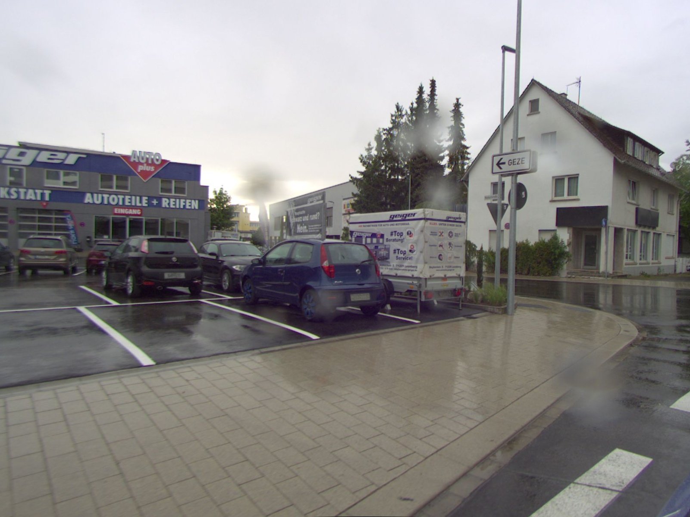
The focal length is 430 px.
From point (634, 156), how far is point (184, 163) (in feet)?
125

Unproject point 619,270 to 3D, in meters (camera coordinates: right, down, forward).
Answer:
(15.72, 0.66, 23.72)

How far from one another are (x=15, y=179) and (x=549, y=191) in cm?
4512

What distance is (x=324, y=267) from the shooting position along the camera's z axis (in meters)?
7.59

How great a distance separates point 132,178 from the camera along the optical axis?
41.3 m

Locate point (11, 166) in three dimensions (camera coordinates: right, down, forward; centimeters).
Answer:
(-2812, -749, 3765)

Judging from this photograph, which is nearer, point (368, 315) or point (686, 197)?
point (368, 315)

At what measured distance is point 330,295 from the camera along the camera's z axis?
24.5ft

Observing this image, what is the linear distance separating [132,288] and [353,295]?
5.78 meters

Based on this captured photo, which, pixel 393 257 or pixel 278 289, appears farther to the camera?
pixel 393 257

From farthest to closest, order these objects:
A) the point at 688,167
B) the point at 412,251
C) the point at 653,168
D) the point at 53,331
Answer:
the point at 688,167 > the point at 653,168 > the point at 412,251 > the point at 53,331

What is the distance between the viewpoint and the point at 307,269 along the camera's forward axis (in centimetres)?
783

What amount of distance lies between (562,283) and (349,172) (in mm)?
27797

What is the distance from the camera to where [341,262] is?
7665 mm

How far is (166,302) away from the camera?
9686mm

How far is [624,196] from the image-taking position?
23801 millimetres

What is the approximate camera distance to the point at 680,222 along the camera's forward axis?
3177 cm

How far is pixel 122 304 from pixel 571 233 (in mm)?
24041

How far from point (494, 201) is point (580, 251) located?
1488cm

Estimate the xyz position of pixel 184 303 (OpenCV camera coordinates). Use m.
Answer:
(-3.36, 0.92, 9.21)

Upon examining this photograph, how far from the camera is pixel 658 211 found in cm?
2746

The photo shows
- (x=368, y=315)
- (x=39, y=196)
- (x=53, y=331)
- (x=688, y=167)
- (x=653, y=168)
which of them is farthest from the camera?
(x=688, y=167)

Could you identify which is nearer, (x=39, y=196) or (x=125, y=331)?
(x=125, y=331)
